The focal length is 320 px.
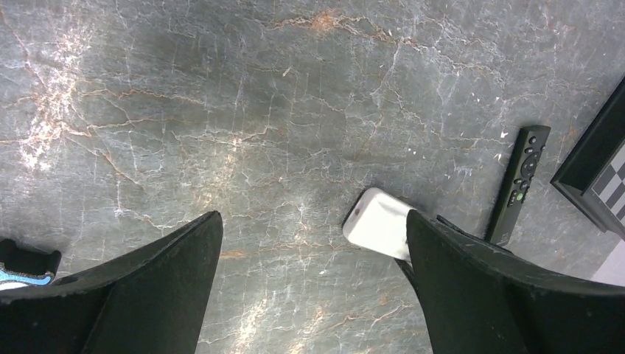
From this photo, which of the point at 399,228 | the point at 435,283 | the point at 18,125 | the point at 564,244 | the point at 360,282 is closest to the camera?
the point at 435,283

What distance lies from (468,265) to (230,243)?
0.175 m

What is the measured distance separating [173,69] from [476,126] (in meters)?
0.259

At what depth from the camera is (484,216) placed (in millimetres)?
369

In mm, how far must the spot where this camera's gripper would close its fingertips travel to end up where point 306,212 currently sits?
98

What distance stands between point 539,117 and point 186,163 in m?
0.352

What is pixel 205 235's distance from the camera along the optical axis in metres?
0.125

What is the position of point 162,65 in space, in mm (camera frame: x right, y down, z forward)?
(-80, -58, 163)

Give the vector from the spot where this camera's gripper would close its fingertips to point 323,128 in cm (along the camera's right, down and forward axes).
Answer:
(0.6, -5.3, 7.3)

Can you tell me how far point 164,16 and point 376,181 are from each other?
187mm

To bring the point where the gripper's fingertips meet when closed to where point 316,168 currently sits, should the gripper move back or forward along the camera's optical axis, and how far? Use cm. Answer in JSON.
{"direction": "forward", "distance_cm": 8.5}

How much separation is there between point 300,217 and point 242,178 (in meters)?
0.059

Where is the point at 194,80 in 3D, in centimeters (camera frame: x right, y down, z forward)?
(-6.7, -5.3, 17.3)

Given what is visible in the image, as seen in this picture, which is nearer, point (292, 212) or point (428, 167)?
point (292, 212)

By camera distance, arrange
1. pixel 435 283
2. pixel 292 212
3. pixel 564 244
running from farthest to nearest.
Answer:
pixel 564 244 > pixel 292 212 > pixel 435 283

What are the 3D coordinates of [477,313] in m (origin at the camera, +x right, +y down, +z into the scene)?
(0.042, 0.036, 0.083)

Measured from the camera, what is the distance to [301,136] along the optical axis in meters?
0.217

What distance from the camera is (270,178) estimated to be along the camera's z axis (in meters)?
0.220

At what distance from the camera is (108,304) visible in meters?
0.068

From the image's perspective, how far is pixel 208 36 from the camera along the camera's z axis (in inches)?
6.58

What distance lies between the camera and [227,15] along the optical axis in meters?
0.167

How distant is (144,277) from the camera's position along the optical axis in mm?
81

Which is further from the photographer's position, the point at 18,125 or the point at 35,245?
the point at 35,245

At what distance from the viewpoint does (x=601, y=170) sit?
1.232ft

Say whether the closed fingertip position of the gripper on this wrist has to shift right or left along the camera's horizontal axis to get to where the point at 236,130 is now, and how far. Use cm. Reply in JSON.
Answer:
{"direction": "left", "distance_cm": 4.8}

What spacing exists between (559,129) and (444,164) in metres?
0.181

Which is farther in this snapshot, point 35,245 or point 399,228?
point 399,228
